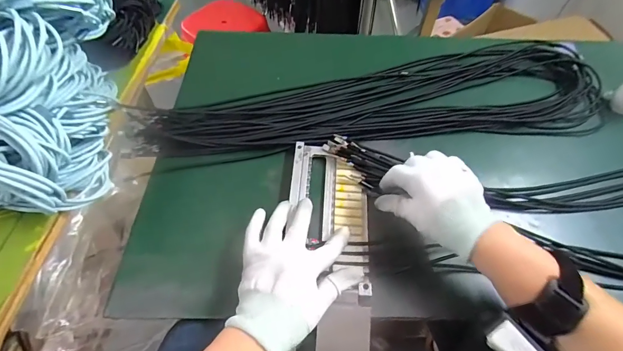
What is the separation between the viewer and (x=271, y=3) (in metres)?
1.495

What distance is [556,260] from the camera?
0.284 meters

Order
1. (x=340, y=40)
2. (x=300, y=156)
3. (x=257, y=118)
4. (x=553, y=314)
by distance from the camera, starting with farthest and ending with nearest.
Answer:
(x=340, y=40) → (x=257, y=118) → (x=300, y=156) → (x=553, y=314)

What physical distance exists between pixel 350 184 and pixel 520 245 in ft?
0.649

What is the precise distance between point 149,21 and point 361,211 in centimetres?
49.2

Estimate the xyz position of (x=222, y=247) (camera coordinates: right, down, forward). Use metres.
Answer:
(-0.107, 0.086, 0.392)

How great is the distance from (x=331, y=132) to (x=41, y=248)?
378mm

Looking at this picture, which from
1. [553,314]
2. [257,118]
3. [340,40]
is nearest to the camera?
[553,314]

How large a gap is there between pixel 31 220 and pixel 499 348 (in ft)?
1.676

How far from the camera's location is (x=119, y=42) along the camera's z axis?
1.639 ft

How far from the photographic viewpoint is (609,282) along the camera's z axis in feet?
1.214

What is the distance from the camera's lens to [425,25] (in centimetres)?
112.2

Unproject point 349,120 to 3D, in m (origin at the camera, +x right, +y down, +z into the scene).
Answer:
(0.059, -0.084, 0.500)

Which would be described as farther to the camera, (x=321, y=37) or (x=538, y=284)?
(x=321, y=37)

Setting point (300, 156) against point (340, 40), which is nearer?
point (300, 156)

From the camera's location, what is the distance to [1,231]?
383 mm

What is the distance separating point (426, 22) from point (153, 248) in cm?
111.2

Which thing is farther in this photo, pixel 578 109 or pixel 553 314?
pixel 578 109

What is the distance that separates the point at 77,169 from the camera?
400 millimetres

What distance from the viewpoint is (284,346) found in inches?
11.14

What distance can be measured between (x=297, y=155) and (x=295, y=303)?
0.678 feet

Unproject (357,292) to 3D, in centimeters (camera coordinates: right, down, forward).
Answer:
(4.9, 12.3, 34.2)

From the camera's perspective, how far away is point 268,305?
0.292 m
